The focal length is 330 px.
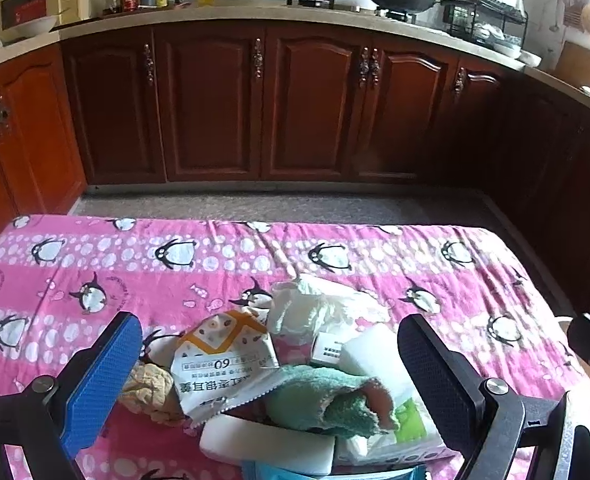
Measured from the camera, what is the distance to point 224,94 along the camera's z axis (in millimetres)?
1118

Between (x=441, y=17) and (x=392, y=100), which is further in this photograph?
(x=441, y=17)

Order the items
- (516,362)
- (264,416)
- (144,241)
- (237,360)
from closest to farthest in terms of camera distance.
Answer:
1. (264,416)
2. (237,360)
3. (516,362)
4. (144,241)

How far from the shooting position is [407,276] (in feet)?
1.296

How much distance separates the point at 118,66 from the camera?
95.9cm

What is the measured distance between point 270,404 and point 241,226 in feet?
0.884

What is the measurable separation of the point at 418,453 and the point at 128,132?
1.349 metres

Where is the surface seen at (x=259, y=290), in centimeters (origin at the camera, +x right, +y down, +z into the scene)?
(-3.9, 5.6, 35.8)

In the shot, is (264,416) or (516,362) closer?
(264,416)

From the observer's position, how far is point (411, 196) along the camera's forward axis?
1558mm

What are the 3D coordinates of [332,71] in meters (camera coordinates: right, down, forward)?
(0.149, -0.628, 1.107)

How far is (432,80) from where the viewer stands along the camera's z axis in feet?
3.808

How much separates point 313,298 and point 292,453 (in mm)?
124

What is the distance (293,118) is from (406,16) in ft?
2.491

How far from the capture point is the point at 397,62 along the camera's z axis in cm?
110.2

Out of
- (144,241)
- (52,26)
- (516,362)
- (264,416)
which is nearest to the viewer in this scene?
(264,416)

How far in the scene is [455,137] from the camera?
134.8 cm

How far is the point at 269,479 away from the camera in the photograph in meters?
0.161

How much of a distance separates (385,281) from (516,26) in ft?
6.765

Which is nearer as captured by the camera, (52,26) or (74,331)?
(74,331)

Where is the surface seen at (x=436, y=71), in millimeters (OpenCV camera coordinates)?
(598, -684, 1135)

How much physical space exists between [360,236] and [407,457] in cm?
30.5

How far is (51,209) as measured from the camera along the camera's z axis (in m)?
0.977
